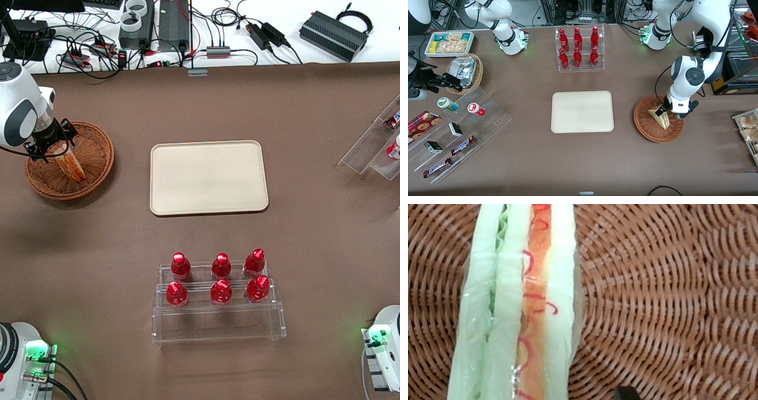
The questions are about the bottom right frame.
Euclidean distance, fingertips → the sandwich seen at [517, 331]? 2.6cm.
